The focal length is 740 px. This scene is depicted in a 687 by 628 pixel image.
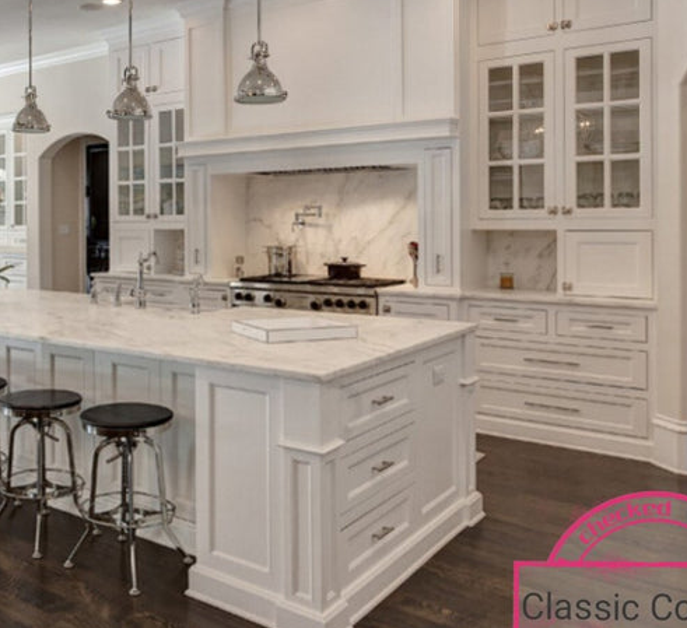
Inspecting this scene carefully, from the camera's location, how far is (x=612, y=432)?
14.5ft

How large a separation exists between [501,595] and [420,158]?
9.34 ft

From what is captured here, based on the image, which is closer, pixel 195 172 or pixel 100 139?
pixel 195 172

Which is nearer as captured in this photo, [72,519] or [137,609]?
[137,609]

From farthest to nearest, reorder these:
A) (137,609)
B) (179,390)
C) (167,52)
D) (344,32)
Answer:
(167,52)
(344,32)
(179,390)
(137,609)

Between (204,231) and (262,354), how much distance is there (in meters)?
3.44

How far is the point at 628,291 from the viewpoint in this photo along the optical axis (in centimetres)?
437

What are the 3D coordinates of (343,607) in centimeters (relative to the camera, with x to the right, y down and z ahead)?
(0, 97, 255)

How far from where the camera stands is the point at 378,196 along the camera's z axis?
220 inches

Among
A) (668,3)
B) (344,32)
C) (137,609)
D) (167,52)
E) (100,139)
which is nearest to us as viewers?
(137,609)

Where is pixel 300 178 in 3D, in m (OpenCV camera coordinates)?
(-0.36, -1.12, 6.02)

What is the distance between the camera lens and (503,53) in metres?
4.67

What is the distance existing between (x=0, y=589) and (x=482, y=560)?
6.11 feet

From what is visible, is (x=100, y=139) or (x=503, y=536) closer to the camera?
(x=503, y=536)

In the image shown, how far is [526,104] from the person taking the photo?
4.64 m

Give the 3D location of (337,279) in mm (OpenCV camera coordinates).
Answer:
(-42, -261, 5381)

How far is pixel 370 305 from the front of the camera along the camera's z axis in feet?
16.1

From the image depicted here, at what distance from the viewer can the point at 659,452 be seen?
423 centimetres

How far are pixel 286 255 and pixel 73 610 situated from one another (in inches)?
146

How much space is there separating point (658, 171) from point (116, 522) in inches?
130

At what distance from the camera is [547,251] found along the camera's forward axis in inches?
195

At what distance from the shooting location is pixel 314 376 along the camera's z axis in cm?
237

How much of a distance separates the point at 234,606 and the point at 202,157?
13.0 feet
